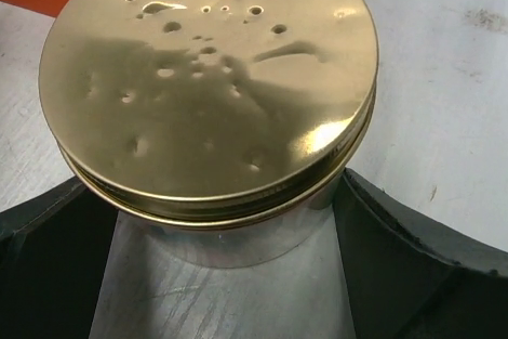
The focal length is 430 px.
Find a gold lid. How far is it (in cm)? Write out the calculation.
Location: (210, 65)
Opposite edges: (48, 124), (372, 21)
Apparent size = sqrt((372 - 48)**2 + (124 - 21)**2) = 340 px
True size ~ 7.7 cm
Depth = focal length * true size / apparent size = 430 * 7.7 / 340 = 9.7 cm
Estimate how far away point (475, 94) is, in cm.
16.9
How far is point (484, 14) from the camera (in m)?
0.187
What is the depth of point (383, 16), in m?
0.190
